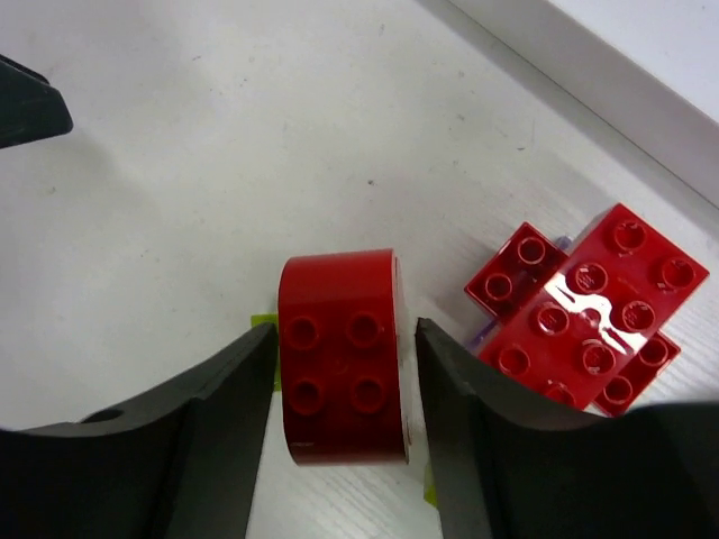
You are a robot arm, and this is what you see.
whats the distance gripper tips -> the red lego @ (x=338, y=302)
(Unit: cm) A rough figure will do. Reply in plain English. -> Distance from the claw tips to the red lego @ (x=338, y=302) is estimated at 3 centimeters.
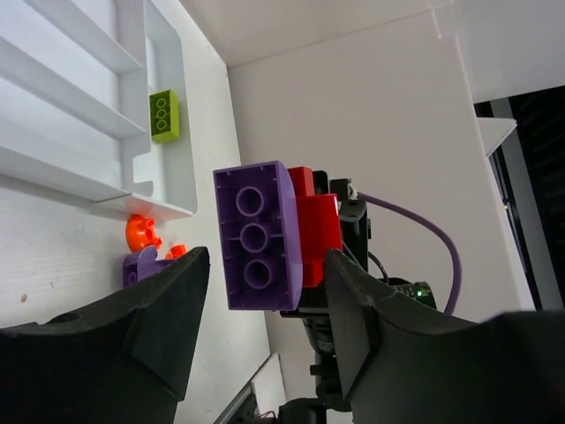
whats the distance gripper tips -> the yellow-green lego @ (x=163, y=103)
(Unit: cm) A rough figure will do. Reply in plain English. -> Distance from the claw tips to the yellow-green lego @ (x=163, y=103) is estimated at 38 centimeters.
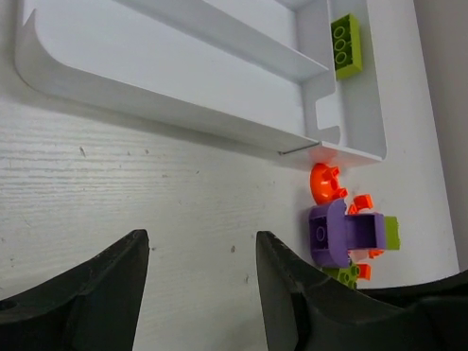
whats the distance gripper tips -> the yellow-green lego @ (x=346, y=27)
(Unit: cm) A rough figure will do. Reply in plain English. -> Distance from the claw tips to the yellow-green lego @ (x=346, y=27) is estimated at 37 centimeters.
